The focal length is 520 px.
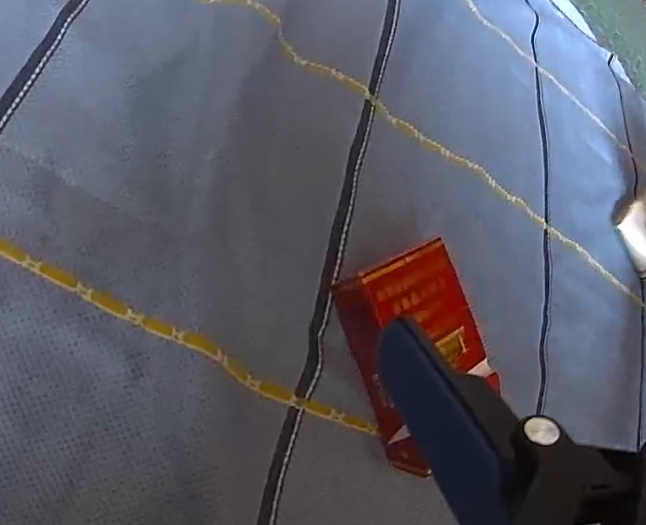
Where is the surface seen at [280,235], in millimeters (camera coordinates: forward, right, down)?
(218, -18, -11)

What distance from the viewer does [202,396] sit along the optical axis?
0.18 meters

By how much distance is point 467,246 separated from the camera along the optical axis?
28.2 centimetres

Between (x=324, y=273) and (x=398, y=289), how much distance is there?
0.03 meters

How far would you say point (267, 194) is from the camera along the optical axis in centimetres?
22.0

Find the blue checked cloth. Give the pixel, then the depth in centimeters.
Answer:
(103, 72), 19.2 centimeters

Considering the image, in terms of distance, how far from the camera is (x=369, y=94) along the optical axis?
0.27 metres

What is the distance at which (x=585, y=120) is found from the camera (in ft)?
1.39

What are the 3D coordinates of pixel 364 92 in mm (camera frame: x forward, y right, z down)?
(270, 25, -88)

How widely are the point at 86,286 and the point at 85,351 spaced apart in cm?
2.4

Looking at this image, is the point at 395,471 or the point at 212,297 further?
the point at 395,471

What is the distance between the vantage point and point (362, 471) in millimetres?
213

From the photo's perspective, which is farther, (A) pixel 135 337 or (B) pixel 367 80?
(B) pixel 367 80

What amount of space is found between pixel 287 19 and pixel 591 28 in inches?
18.63

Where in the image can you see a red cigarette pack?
(410,309)

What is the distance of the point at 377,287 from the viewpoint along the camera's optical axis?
0.697 feet

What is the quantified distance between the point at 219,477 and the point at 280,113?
0.16m

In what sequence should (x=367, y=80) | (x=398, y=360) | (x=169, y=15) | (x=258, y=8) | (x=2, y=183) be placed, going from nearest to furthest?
(x=398, y=360)
(x=2, y=183)
(x=169, y=15)
(x=258, y=8)
(x=367, y=80)

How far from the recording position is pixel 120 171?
0.611 ft
